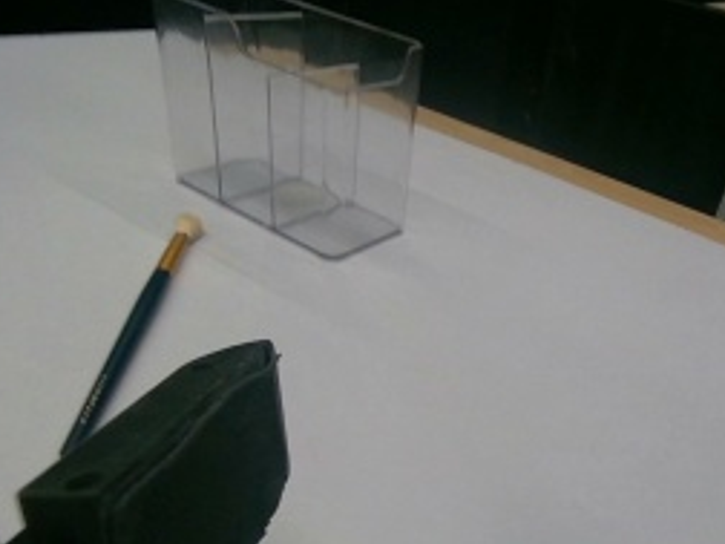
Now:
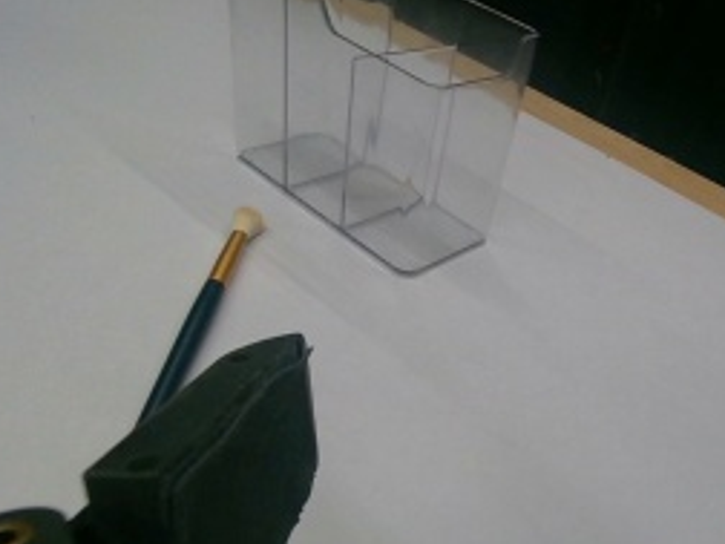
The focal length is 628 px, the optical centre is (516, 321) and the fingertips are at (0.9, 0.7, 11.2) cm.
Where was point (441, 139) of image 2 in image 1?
[350, 138]
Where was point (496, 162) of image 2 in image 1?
[403, 162]
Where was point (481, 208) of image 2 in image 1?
[396, 203]
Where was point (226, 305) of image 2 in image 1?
[172, 290]
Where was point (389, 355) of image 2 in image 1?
[320, 319]
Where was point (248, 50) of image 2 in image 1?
[179, 92]
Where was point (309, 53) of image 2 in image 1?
[231, 88]
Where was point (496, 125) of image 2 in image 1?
[398, 126]
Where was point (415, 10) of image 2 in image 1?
[322, 41]
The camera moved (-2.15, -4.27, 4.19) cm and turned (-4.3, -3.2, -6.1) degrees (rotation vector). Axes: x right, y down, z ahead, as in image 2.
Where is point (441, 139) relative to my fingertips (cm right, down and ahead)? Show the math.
In image 1: (350, 138)
Lens distortion: small
With the camera's turn undone = (350, 138) rotated by (4.3, 3.2, 6.1) degrees = (406, 73)
Disparity in y = 73 - 139 = -66 px
Pixels from centre = 73 - 321 = -248 px
Depth = (focal length × move down - pixels from centre × move ahead) / disparity = (628 × (-4.27) - (-248) × 4.19) / (-66) = (-2681.56 - (-1039.12)) / (-66) = -1642.44 / (-66) = 24.9 cm
Right of the camera = (x - centre x) × depth / focal length = (441 - 516) × 24.9 / 628 = -3.0 cm
Down from the camera = (y - centre y) × depth / focal length = (139 - 321) × 24.9 / 628 = -7.2 cm
From the fingertips = (right, down, depth) - fingertips = (-3.0, -7.2, 24.9) - (0.9, 0.7, 11.2) = (-3.9, -7.9, 13.7) cm
Between the fingers? no
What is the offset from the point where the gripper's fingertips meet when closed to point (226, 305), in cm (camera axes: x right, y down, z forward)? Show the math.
In image 1: (172, 290)
Lens distortion: small
With the camera's turn undone = (172, 290) rotated by (4.3, 3.2, 6.1) degrees = (221, 210)
Disparity in y = 210 - 305 = -95 px
Pixels from centre = 210 - 321 = -111 px
Depth = (focal length × move down - pixels from centre × move ahead) / disparity = (628 × (-4.27) - (-111) × 4.19) / (-95) = (-2681.56 - (-465.09)) / (-95) = -2216.47 / (-95) = 23.3 cm
Right of the camera = (x - centre x) × depth / focal length = (226 - 516) × 23.3 / 628 = -10.8 cm
Down from the camera = (y - centre y) × depth / focal length = (305 - 321) × 23.3 / 628 = -0.6 cm
From the fingertips = (right, down, depth) - fingertips = (-10.8, -0.6, 23.3) - (0.9, 0.7, 11.2) = (-11.7, -1.3, 12.1) cm
Between the fingers? no
